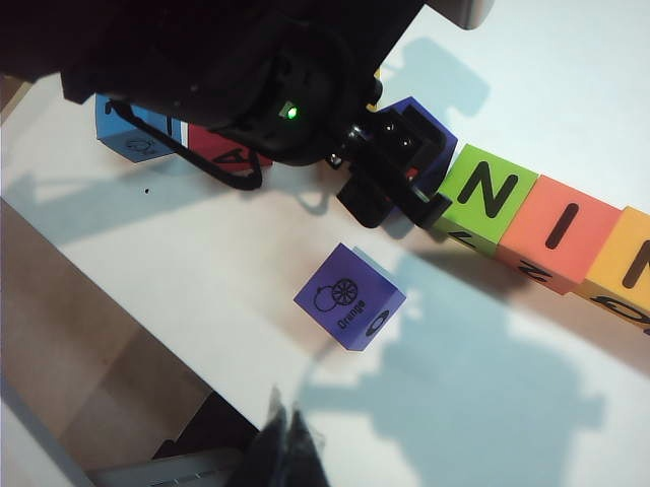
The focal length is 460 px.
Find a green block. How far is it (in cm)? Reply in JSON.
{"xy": [485, 187], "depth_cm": 30.1}
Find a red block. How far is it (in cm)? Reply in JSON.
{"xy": [229, 154], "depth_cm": 38.2}
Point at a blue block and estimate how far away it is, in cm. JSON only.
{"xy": [116, 132], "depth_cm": 39.7}
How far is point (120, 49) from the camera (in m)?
0.127
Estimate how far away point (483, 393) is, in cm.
32.3
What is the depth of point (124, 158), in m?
0.455
